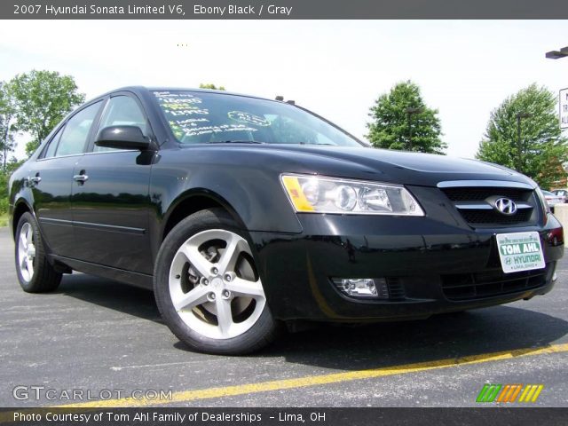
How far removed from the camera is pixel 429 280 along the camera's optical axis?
100.0 inches

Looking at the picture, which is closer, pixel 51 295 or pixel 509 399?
pixel 509 399

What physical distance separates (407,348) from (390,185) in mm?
937

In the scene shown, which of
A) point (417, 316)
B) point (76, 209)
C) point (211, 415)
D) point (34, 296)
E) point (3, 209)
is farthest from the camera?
point (3, 209)

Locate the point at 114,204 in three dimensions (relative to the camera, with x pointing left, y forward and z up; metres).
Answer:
(1.06, 3.61, 0.05)

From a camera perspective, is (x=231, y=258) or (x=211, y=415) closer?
(x=211, y=415)

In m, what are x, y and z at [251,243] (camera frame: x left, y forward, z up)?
(0.15, 2.69, -0.14)

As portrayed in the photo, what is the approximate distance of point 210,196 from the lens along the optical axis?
9.53ft

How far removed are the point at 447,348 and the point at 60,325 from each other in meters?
2.40

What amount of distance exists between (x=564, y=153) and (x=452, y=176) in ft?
168

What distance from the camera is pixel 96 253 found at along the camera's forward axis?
3859mm

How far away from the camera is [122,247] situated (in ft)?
11.7

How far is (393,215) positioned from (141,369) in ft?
4.51

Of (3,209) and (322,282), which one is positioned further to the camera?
(3,209)

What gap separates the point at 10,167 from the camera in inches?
2726

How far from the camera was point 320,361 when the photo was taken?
281 cm

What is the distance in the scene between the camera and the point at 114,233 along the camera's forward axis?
3621mm

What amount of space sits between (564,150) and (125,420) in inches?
2072

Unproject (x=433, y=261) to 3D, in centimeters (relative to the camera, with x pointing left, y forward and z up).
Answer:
(-65, 252, -21)

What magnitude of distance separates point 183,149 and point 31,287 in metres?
2.52

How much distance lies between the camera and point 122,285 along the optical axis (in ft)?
17.4

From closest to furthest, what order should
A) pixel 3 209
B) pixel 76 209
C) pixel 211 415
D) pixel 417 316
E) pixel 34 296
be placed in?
pixel 211 415
pixel 417 316
pixel 76 209
pixel 34 296
pixel 3 209

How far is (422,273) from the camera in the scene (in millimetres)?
2518
